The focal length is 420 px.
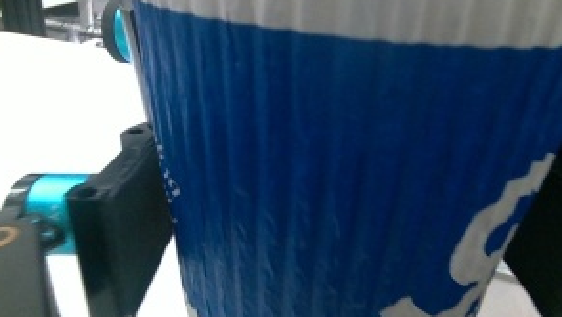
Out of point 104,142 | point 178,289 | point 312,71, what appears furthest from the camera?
point 104,142

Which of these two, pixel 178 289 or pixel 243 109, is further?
pixel 178 289

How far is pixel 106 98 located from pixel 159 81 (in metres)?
0.389

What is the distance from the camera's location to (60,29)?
2295mm

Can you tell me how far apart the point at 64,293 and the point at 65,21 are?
8.301 ft

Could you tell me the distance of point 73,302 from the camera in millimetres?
215

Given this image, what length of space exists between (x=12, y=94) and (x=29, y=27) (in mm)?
888

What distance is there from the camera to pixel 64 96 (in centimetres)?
41.5

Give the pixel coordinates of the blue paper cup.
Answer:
(379,197)

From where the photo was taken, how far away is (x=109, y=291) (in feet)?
0.248

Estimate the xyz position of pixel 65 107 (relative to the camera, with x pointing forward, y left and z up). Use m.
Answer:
(0.394, 0.205, 0.049)

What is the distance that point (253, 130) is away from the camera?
0.193 feet

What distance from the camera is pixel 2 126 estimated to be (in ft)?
1.150

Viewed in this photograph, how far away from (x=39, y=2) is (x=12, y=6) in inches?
2.64

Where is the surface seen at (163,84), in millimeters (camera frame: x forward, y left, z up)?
(68, 20, 12)

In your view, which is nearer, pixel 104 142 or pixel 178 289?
pixel 178 289

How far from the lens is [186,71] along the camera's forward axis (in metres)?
0.062

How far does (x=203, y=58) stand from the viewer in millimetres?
59
